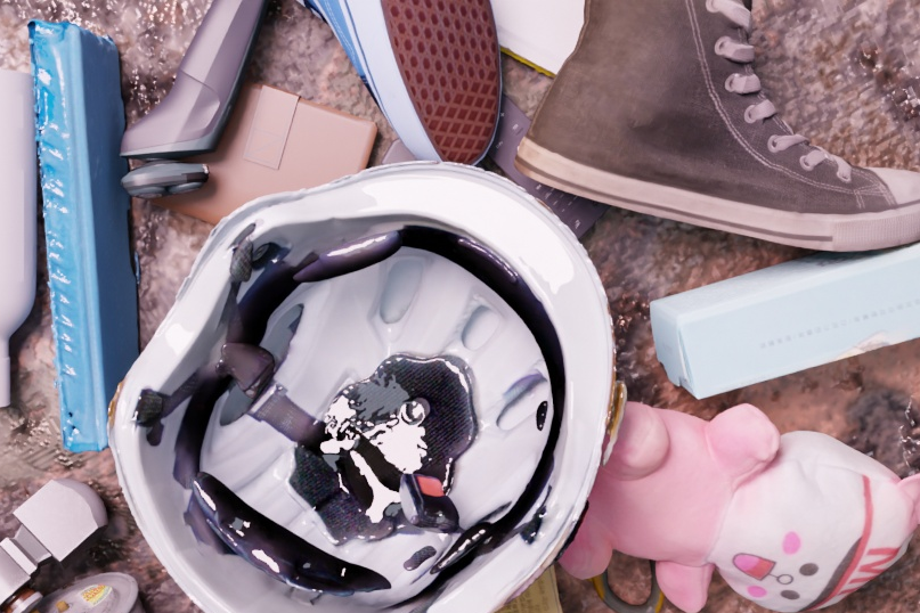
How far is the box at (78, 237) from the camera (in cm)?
59.7
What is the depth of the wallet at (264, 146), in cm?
62.0
